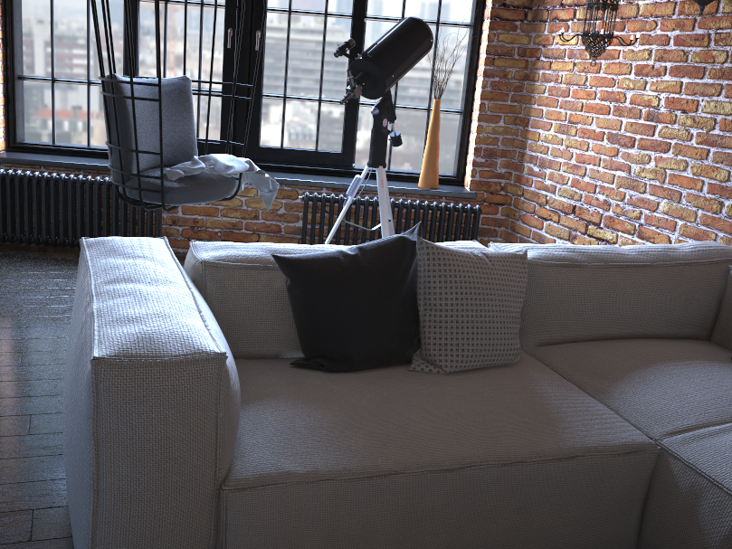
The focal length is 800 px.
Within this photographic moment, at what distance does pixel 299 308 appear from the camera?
222 cm

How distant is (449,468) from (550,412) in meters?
0.40

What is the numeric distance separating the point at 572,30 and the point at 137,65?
2583 millimetres

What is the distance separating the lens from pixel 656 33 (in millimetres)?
3711

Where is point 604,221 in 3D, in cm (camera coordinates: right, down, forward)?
(119, -27, 406)

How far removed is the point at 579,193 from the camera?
427cm

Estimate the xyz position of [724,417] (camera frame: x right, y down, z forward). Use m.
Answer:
(0.95, 0.38, 2.16)

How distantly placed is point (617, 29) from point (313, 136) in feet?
128

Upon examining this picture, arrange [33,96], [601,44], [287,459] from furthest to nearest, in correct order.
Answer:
[33,96] > [601,44] > [287,459]

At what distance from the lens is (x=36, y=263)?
4.44 meters

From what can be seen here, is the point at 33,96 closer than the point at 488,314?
No

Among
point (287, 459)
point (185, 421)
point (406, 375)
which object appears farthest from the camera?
point (406, 375)

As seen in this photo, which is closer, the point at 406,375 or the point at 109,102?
the point at 406,375

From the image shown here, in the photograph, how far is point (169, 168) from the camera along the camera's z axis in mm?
3394

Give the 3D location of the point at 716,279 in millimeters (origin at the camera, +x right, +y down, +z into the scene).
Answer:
(1238, 19, 2882)

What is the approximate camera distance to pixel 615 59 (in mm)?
3978

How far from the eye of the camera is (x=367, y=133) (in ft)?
139

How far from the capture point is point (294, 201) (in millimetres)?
4913

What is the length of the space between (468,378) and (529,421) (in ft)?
0.82

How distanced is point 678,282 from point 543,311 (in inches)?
20.7

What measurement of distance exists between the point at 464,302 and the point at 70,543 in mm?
1220

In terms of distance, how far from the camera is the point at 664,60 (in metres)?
3.66

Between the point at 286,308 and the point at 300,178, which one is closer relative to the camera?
the point at 286,308
